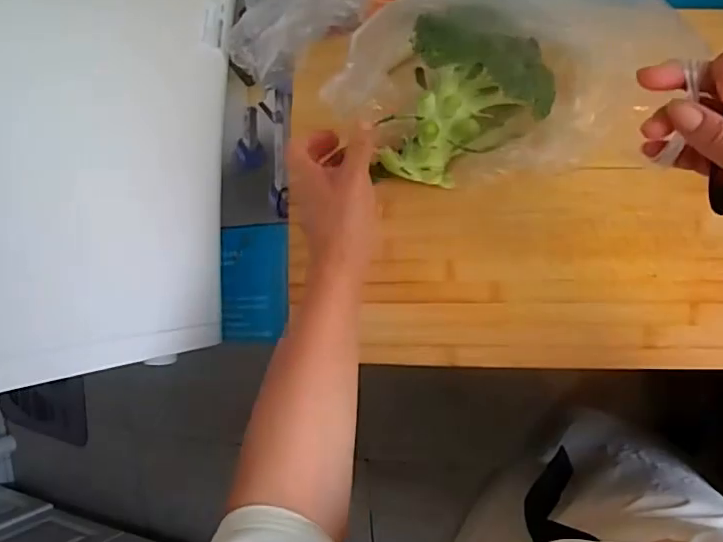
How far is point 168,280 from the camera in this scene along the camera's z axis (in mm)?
515

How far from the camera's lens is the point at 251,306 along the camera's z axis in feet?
2.092

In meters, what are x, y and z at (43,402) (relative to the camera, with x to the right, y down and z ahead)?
(-1.171, 0.435, 1.972)

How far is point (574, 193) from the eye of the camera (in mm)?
487

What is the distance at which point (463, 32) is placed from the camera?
0.398m

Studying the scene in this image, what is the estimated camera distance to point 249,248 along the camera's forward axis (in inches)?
25.01

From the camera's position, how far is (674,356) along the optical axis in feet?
1.445

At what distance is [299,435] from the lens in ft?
1.342

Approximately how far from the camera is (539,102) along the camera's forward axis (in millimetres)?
446

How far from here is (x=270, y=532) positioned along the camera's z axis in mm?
344
